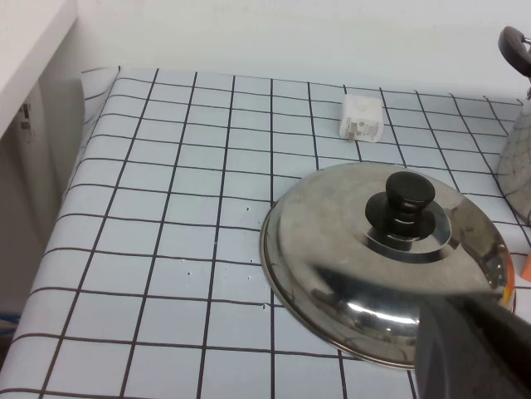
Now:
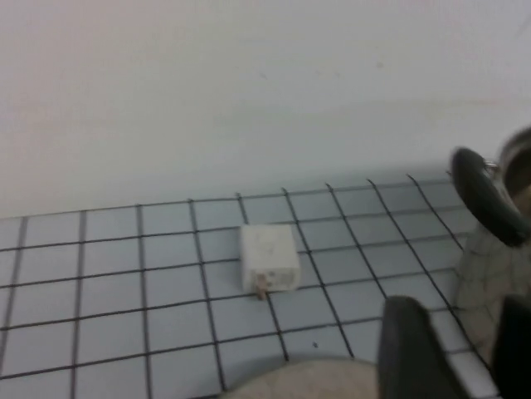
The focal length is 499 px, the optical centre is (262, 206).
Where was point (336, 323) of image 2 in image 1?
[403, 164]
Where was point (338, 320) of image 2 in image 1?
[404, 163]
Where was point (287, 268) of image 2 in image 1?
[374, 121]
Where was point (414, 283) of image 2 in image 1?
[468, 155]
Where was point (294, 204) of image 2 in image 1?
[385, 97]
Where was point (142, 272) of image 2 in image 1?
[271, 113]
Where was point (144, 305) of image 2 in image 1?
[271, 130]
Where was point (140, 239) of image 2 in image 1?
[271, 97]
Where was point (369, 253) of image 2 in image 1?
[438, 134]
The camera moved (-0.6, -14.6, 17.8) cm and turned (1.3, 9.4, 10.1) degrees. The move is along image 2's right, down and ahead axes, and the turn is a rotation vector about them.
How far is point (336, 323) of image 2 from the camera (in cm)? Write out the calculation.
In image 1: (403, 164)
Lens distortion: small
With the camera's turn undone = (403, 164) rotated by (-1.3, -9.4, -10.1) degrees = (310, 160)
Parallax in y = 160 − 323 = -163 px
Pixels from centre = 160 − 206 = -46 px
Depth = (focal length × move down − pixels from centre × move ahead) / parallax = (499 × (-14.6) − (-46) × 17.8) / (-163) = (-7285.4 − (-818.8)) / (-163) = -6466.6 / (-163) = 39.7 cm
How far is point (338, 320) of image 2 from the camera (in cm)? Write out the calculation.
In image 1: (404, 163)
Lens distortion: small
With the camera's turn undone = (404, 163) rotated by (-1.3, -9.4, -10.1) degrees = (311, 159)
Parallax in y = 159 − 320 = -161 px
Pixels from centre = 159 − 206 = -47 px
Depth = (focal length × move down − pixels from centre × move ahead) / parallax = (499 × (-14.6) − (-47) × 17.8) / (-161) = (-7285.4 − (-836.6)) / (-161) = -6448.8 / (-161) = 40.1 cm
